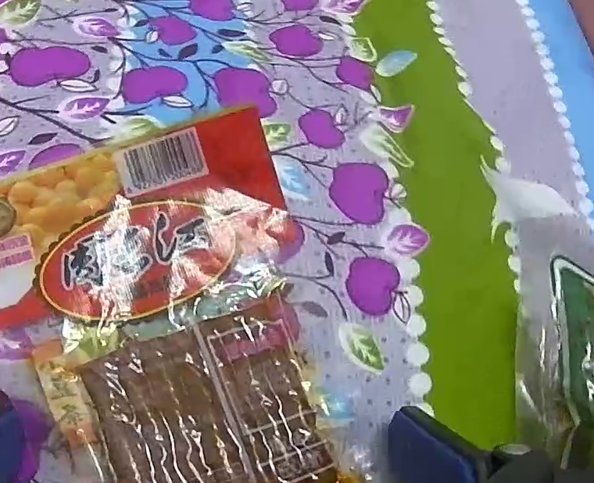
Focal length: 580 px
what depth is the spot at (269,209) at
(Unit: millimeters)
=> about 177 millimeters
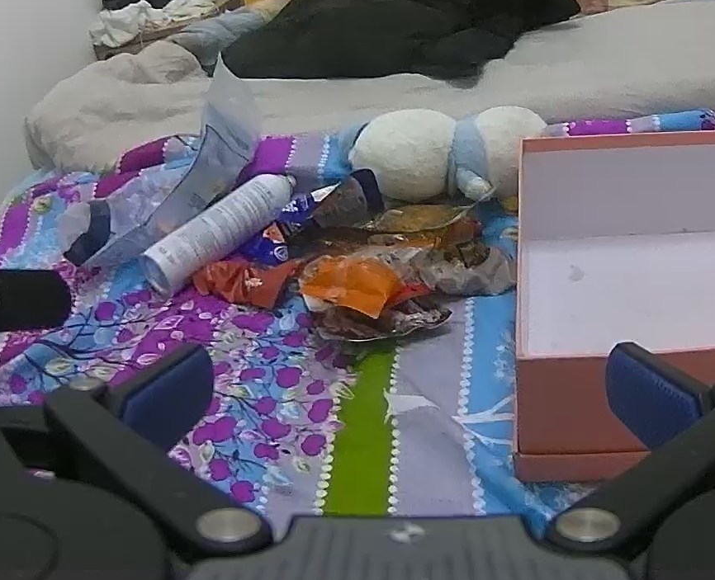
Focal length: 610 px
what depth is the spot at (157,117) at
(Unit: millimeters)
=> about 964 millimeters
